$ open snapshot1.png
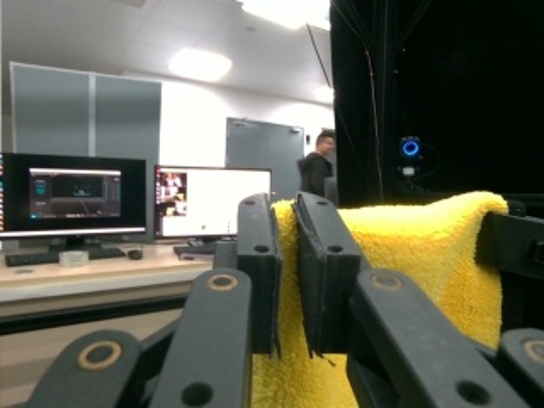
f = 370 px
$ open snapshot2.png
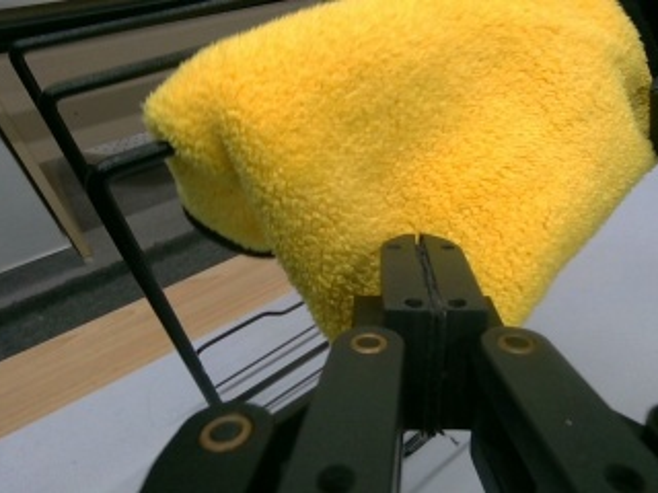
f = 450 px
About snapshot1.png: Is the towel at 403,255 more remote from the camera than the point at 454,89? No
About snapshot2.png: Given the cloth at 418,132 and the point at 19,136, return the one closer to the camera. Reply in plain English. The cloth at 418,132 is the nearer one.
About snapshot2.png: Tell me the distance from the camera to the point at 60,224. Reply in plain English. It's 1.31 m away.
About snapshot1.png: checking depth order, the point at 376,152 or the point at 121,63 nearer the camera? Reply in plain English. The point at 376,152, I think.
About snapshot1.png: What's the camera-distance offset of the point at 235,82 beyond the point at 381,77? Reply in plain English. 3.57 m behind.
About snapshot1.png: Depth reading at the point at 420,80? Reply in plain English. That's 1.53 m.
